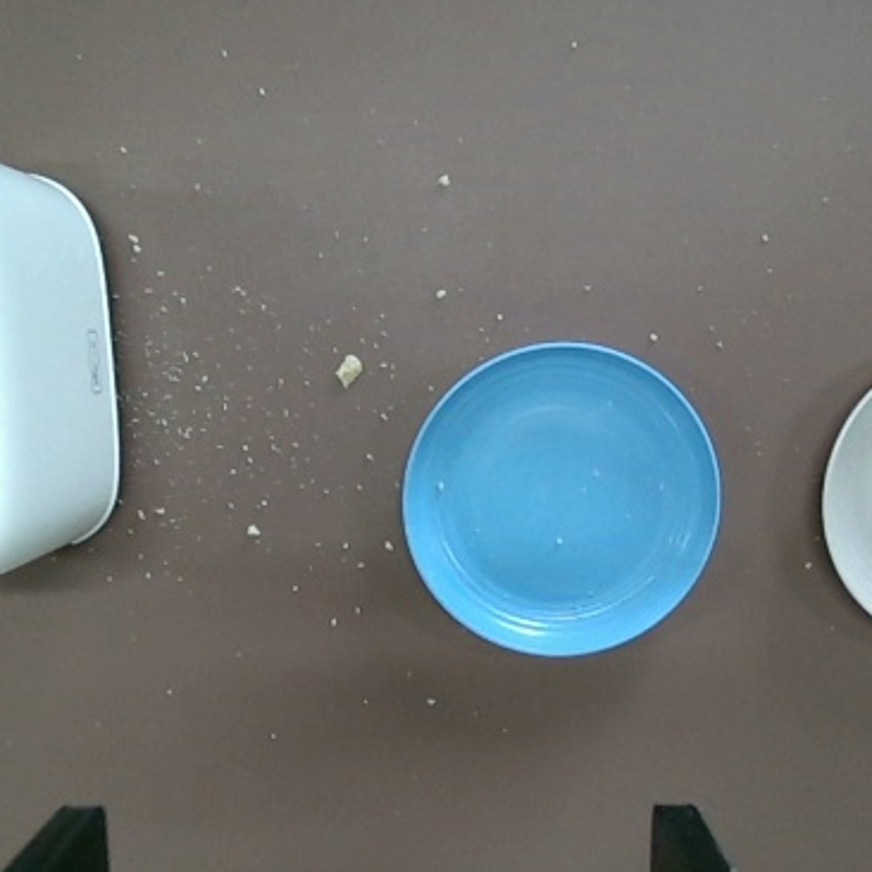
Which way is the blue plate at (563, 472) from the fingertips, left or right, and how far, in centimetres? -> About 8.6 cm to the right, I think.
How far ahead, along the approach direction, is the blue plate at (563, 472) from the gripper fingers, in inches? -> Roughly 16.8 in ahead of the tips.
